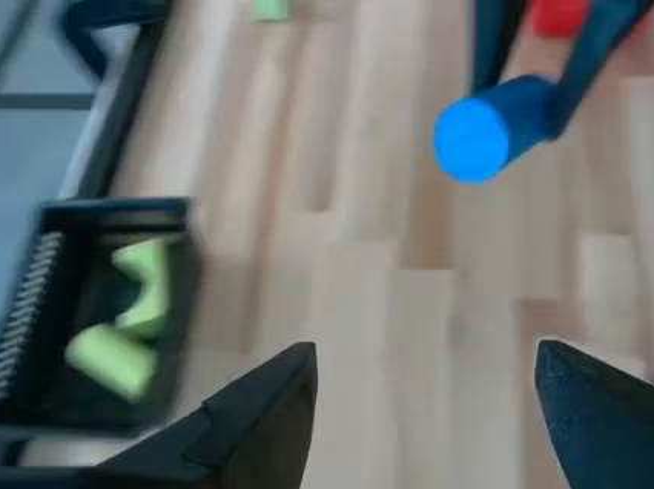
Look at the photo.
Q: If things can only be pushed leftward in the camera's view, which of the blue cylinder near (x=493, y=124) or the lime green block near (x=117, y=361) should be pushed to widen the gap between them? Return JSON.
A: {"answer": "the lime green block"}
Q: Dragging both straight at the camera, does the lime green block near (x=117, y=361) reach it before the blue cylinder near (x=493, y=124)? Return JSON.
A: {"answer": "no"}
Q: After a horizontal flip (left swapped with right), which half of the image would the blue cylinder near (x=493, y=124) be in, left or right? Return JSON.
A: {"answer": "left"}
